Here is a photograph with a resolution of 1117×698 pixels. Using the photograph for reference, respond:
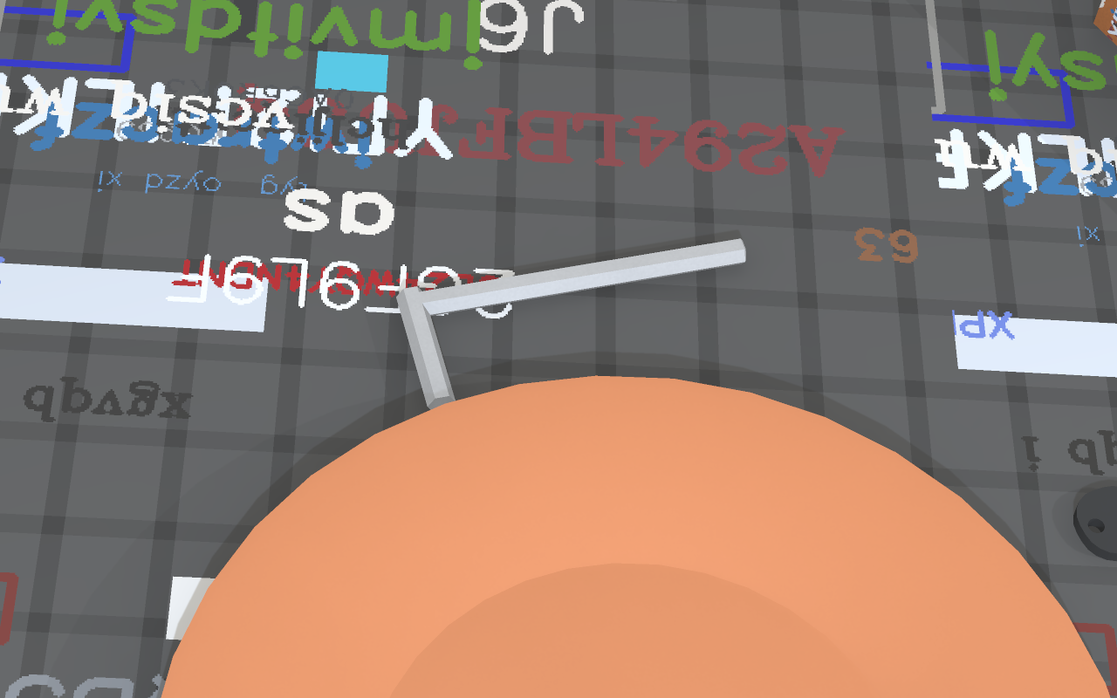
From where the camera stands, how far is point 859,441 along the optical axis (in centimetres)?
59.0

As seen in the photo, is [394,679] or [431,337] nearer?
[394,679]

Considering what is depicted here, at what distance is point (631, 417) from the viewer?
0.590m

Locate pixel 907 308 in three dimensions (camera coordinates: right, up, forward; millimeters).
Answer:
(87, 10, 632)

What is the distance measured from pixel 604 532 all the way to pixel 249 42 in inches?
6.96

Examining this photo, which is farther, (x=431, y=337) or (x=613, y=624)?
(x=431, y=337)

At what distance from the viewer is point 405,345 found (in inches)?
24.14

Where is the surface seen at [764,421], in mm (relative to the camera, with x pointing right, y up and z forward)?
(48, -17, 592)

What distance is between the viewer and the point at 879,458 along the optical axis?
588 mm

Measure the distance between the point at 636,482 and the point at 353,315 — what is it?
0.086 meters

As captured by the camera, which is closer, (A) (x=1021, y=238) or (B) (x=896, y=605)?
(B) (x=896, y=605)

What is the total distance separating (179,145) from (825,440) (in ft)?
0.601

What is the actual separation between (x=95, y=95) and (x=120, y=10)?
0.099 feet

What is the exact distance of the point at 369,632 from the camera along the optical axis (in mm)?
557

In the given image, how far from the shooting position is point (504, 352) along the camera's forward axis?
0.614 m

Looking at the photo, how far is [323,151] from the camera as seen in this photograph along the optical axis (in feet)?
2.121

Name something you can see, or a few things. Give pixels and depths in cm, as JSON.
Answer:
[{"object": "hex key", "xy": [537, 287], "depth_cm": 62.0}]

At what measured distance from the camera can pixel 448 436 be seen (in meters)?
0.583
